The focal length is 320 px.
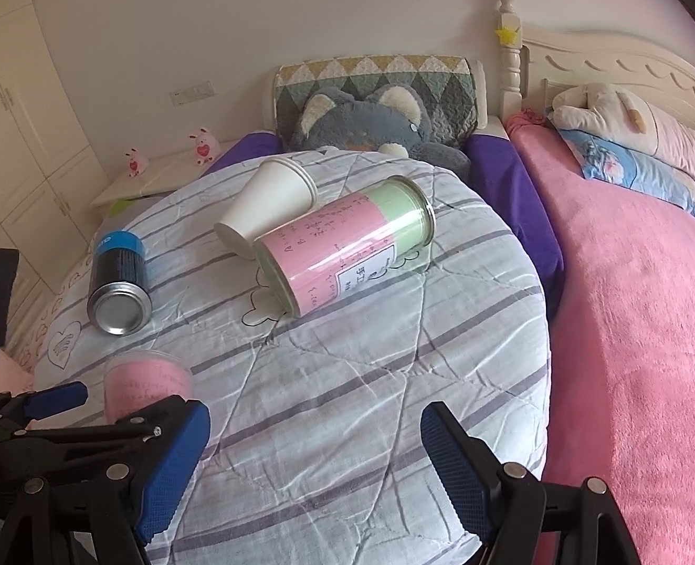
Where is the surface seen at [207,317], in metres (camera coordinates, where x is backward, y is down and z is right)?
(-0.261, 0.029, -0.121)

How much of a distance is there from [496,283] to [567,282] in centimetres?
36.7

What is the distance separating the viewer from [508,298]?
237 mm

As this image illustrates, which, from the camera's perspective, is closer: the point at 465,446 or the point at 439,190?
the point at 465,446

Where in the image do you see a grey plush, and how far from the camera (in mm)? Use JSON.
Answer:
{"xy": [372, 119], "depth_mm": 841}

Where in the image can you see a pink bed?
(645, 330)

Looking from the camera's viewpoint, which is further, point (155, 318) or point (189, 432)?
point (155, 318)

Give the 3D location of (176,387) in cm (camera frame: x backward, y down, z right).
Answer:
(-17.3, 6.4, -10.6)

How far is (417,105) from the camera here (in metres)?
0.84

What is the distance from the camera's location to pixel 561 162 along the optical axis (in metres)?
0.71

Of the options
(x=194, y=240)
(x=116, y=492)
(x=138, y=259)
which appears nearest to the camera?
(x=116, y=492)

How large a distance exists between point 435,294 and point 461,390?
83mm

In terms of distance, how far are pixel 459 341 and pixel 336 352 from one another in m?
0.09

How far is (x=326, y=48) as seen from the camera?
988mm

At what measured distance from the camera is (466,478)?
7.4 cm

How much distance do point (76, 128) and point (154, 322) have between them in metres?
2.12

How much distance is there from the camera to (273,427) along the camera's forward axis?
0.603 ft

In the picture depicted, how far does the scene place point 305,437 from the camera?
0.18 m

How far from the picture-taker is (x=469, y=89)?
83.5cm
